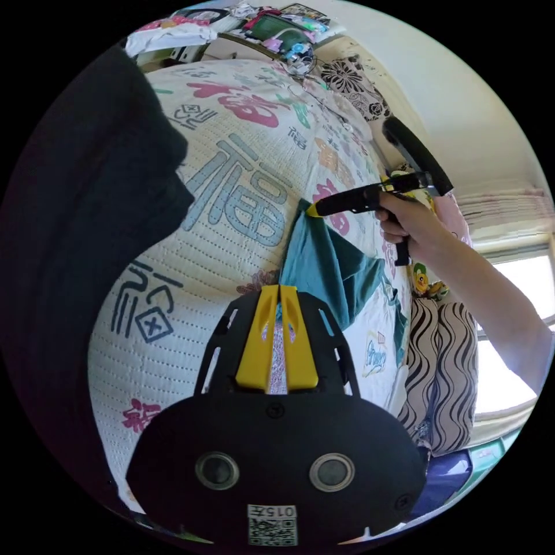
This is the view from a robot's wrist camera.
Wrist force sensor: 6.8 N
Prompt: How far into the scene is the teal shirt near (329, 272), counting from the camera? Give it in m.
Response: 0.243 m.

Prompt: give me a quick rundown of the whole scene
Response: Fisheye view over a bed with a white quilt printed with large colored Chinese characters. A closed gripper is in the foreground, and a person's hand on the right holds a second tool against some fabric. There's a bright window on the right and a cluttered surface at the far end.

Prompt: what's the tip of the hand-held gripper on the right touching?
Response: teal cloth

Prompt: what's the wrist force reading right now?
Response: The wrist force sensor reads 6.8 N.

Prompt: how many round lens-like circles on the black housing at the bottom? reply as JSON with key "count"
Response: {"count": 2}

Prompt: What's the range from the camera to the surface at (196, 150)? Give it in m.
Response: 0.137 m.

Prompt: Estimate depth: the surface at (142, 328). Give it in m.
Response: 0.102 m.

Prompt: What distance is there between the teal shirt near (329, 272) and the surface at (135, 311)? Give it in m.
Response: 0.246 m.

